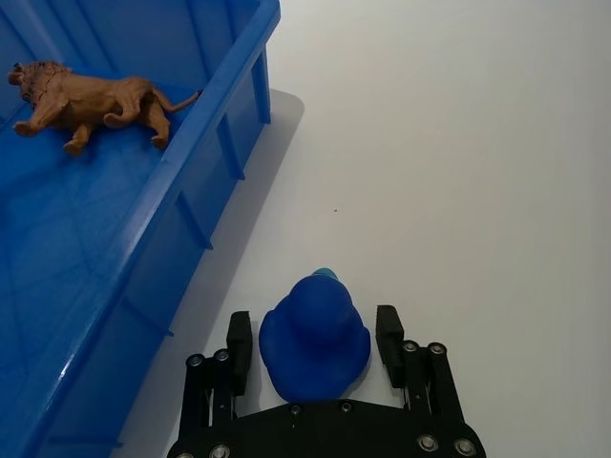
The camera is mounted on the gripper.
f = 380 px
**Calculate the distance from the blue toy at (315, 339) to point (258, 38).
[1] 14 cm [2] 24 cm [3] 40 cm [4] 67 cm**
[1]

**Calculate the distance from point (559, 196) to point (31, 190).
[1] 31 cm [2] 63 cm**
[1]

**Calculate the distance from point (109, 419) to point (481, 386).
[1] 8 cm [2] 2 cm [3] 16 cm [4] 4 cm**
[3]

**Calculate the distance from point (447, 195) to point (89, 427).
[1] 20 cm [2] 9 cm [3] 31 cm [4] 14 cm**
[1]

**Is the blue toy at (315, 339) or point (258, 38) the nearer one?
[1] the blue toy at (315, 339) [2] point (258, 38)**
[1]

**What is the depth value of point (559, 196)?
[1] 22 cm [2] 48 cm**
[1]

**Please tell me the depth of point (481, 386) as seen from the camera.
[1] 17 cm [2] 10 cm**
[1]

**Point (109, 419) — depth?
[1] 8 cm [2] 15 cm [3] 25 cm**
[2]

